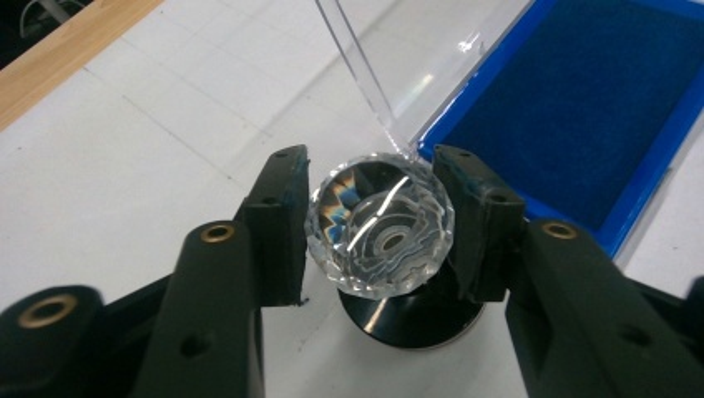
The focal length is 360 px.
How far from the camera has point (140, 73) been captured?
0.226 meters

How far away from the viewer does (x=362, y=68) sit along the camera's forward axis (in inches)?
7.79

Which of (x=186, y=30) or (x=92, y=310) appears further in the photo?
(x=186, y=30)

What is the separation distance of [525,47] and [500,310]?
120mm

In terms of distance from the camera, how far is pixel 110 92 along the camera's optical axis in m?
0.224

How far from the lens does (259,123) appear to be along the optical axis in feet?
0.633

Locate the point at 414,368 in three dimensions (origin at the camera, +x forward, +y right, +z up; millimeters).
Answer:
(131, 23, -62)

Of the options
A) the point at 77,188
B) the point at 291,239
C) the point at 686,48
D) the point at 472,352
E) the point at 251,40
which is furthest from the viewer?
the point at 251,40

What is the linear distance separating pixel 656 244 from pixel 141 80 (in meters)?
0.278

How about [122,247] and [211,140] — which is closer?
[122,247]

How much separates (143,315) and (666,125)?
0.186 m

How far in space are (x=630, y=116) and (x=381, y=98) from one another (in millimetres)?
108

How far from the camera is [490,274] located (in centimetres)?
8.6

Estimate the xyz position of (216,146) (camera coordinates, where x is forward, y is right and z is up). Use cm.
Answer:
(19.0, -7.2, 2.8)

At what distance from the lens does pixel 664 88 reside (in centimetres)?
14.7

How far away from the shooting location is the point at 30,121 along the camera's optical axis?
22.3 cm

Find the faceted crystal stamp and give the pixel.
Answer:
(379, 223)

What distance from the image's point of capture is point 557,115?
0.492ft
